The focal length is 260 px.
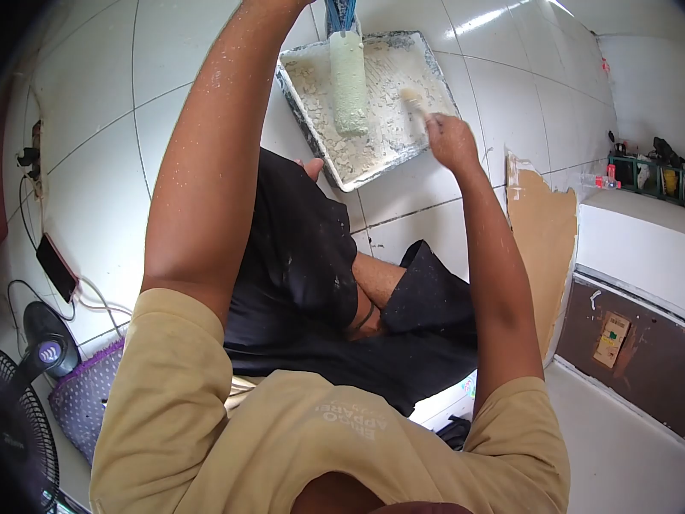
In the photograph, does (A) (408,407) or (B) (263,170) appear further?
(A) (408,407)

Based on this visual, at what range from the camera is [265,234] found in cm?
27.7

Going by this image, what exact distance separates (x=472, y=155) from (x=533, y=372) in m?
0.35

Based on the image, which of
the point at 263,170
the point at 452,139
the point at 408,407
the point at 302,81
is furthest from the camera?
the point at 408,407

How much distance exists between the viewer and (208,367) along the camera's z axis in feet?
0.60

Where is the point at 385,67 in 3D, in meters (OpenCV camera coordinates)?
(0.080, -0.398, 0.443)

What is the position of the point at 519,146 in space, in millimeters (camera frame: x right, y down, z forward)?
(545, -356, 637)

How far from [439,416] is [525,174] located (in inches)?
39.10

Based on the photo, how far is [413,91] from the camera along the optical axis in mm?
476

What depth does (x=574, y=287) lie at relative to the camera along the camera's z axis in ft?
3.25

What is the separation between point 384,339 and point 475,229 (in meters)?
0.27

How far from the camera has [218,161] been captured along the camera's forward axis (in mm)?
165

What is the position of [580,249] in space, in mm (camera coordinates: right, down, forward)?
(1203, -47, 934)

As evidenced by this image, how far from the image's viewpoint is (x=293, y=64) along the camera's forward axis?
38.7 centimetres

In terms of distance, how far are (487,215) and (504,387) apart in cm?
24.6

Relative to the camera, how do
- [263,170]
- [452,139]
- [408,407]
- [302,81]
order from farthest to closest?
[408,407]
[302,81]
[452,139]
[263,170]

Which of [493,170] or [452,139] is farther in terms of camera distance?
[493,170]

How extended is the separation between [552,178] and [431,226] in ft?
2.11

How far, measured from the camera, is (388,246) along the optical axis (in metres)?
0.58

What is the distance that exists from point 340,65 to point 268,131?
0.591 ft

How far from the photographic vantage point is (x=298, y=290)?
0.35 m

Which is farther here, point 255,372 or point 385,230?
point 385,230

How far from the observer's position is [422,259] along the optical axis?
20.51 inches
